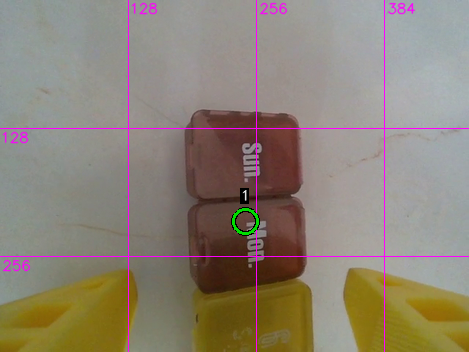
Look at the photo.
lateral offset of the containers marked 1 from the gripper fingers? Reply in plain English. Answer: It's 0.2 centimetres to the right.
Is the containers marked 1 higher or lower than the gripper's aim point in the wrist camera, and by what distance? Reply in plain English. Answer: A correction of 1.9 centimetres up.
